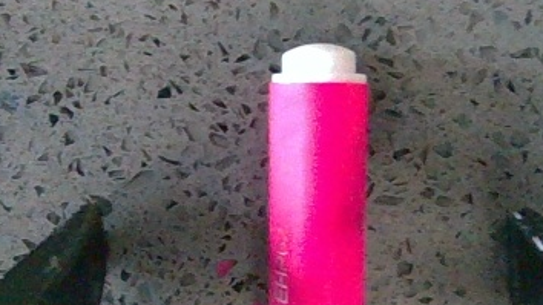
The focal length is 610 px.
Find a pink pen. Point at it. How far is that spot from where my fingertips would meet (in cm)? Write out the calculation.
Where the fingertips would meet: pixel (292, 227), depth ~ 10.0 cm
Pink pen: pixel (316, 106), depth ~ 8.9 cm
Ahead = object depth - fingertip depth = 8.9 - 10.0 = -1.1 cm
Right of the fingertips ~ 0.3 cm
Down from the fingertips ~ -2.0 cm
Straight-line distance = sqrt(ahead**2 + right**2 + down**2) = sqrt((-1.1)**2 + 0.3**2 + (-2.0)**2) = 2.3 cm
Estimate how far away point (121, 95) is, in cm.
10.2
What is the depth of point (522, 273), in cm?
9.4
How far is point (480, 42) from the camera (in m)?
0.102
